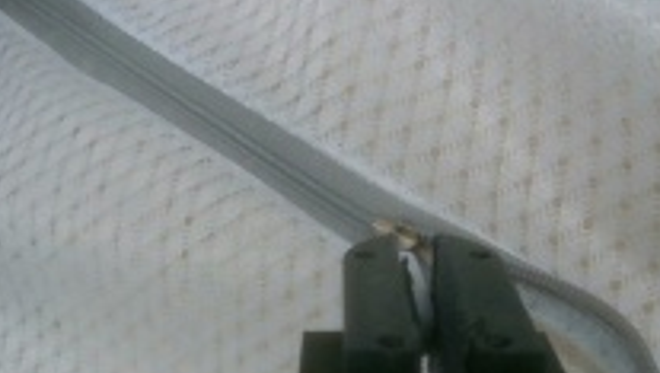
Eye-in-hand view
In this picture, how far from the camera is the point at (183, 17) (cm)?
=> approx. 18.6 cm
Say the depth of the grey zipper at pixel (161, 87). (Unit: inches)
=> approx. 7.2 in
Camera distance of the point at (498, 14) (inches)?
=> approx. 6.0 in
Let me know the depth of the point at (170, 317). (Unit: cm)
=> approx. 17.0 cm
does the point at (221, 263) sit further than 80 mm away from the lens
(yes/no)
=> yes
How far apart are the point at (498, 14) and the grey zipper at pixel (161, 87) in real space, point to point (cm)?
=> approx. 8.7 cm
